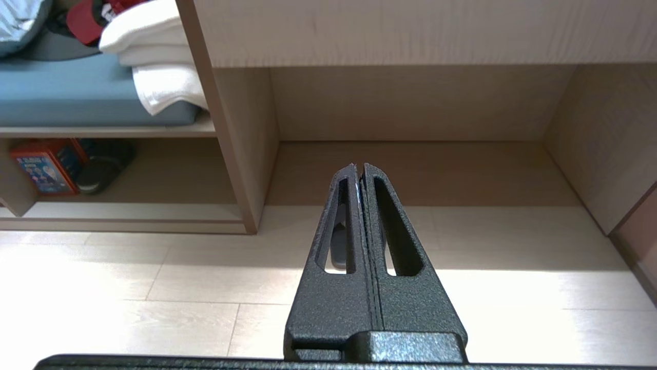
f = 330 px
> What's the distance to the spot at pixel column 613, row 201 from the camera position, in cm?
104.7
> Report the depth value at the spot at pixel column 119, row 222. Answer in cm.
112.1
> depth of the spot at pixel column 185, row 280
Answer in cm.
102.0
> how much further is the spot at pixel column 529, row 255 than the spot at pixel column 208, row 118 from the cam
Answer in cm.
17.1
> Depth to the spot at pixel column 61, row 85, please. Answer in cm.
85.5
